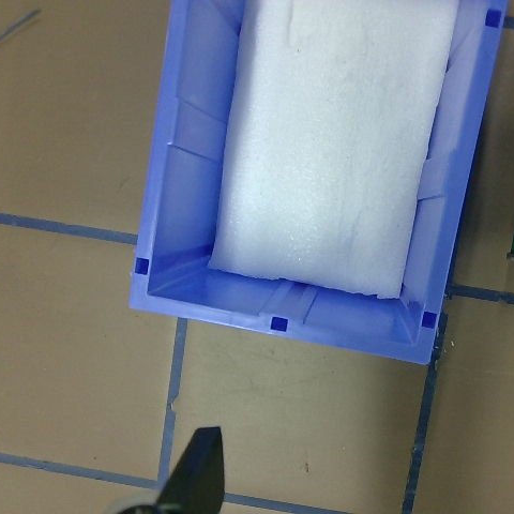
Along the approach direction, how far is the white foam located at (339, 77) past the fingertips? Reply in plain English.
272 mm in the pointing direction.
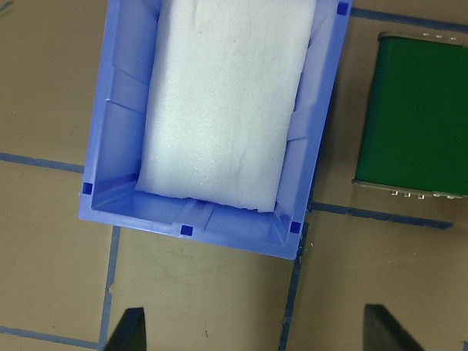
Along the approach direction, how far is the white foam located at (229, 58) past the fingertips? Reply in plain English.
269 mm in the pointing direction.
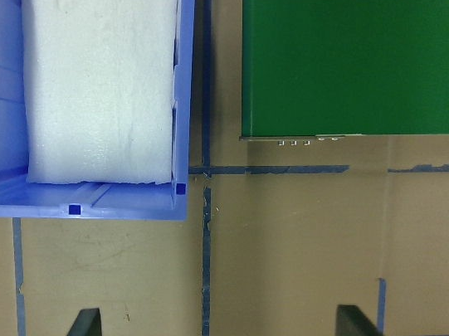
Along the approach direction, how far is the white foam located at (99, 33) past the fingertips? Reply in plain English.
294 mm in the pointing direction.
